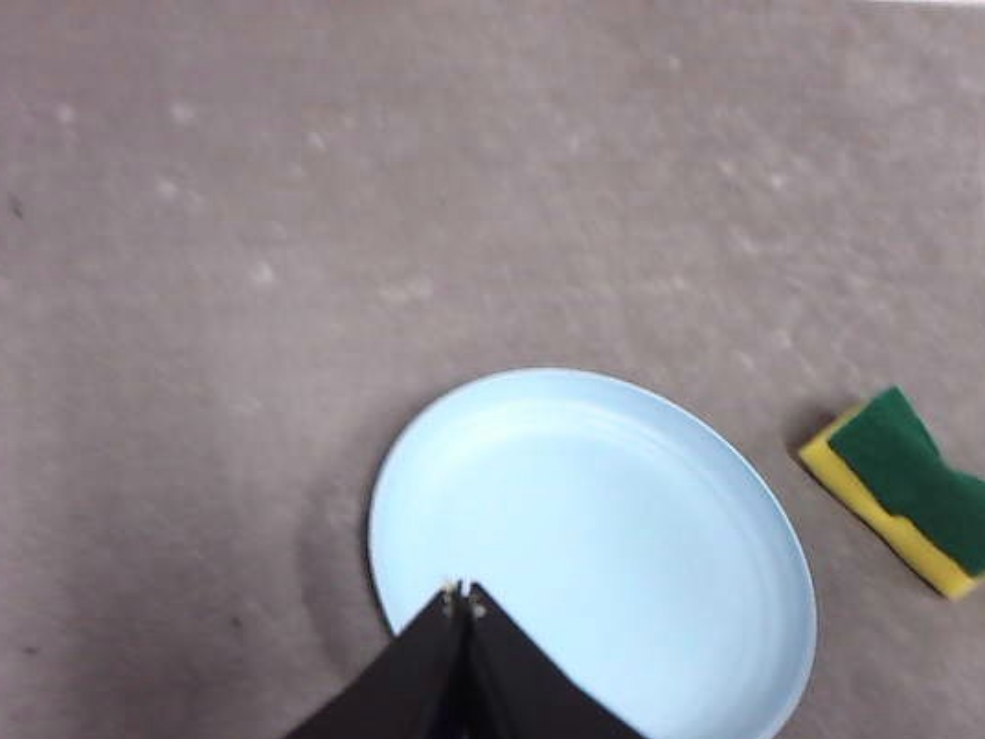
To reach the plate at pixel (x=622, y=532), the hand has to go right.
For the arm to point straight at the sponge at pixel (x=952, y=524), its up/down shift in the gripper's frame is 11.3 cm down.
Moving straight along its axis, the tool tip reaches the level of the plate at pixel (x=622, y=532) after 24.2 cm.
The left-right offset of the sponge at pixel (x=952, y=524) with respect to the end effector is 24.5 cm right.
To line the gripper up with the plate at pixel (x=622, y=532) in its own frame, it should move 7.6 cm right and 10.7 cm down.
